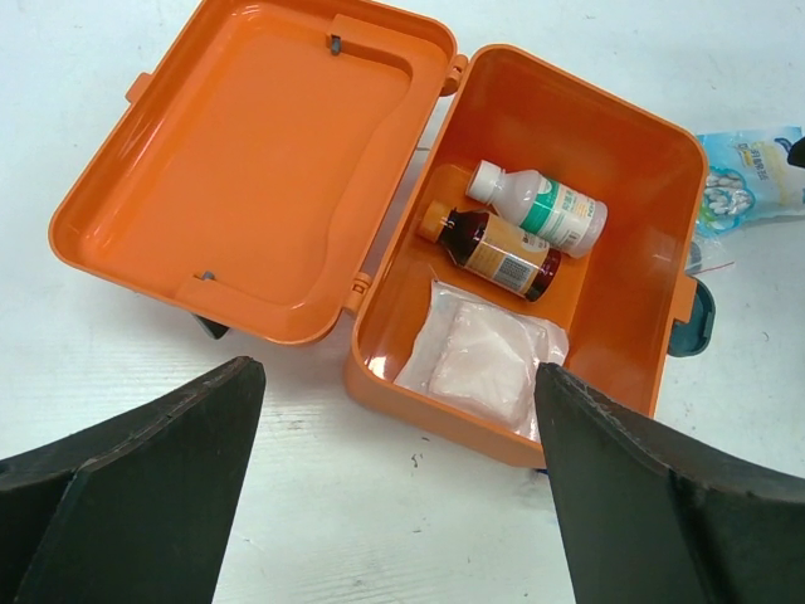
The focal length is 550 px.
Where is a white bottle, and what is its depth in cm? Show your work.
Location: (560, 214)
Opposite edges: (474, 173), (599, 235)
Size in the image = sqrt((599 - 474)^2 + (235 - 173)^2) = 140 px
Physical size ≈ 10.1 cm
Distance = focal length * physical size / size in the image = 550 * 10.1 / 140 = 39.7 cm
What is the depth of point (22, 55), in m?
0.39
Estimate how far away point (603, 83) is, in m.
0.49
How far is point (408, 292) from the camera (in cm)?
39.4
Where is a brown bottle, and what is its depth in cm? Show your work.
Location: (505, 254)
Opposite edges: (425, 214), (552, 278)
Size in the image = sqrt((552 - 425)^2 + (278 - 214)^2) = 142 px
Physical size ≈ 9.8 cm
Distance = focal length * physical size / size in the image = 550 * 9.8 / 142 = 38.0 cm
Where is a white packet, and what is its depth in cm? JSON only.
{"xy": [482, 346], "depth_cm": 37.6}
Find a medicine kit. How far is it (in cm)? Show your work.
Location: (223, 208)
Opposite edges: (135, 80), (700, 350)
Size in the image = sqrt((700 - 135)^2 + (350 - 80)^2) = 626 px
Physical size ≈ 34.9 cm
Distance = focal length * physical size / size in the image = 550 * 34.9 / 626 = 30.7 cm
